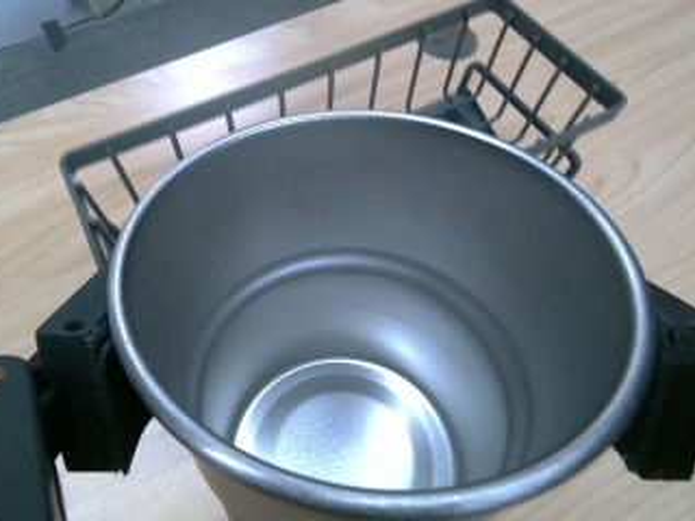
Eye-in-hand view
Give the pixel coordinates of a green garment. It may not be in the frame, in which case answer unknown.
unknown
Quick check: how far is the surface at 468,40 from the surface at 309,239? Answer in a sentence.
The distance separating the surface at 468,40 and the surface at 309,239 is roughly 33.7 cm.
Are the camera and the surface at 14,331 more than 14 cm apart? Answer yes or no.
Yes
How far does the steel cup at 378,326 lie from the point of view of this shot? Answer in a sentence. It may not be in the frame, in which case answer unknown.
The camera sees the steel cup at 378,326 at a depth of 12.7 cm.
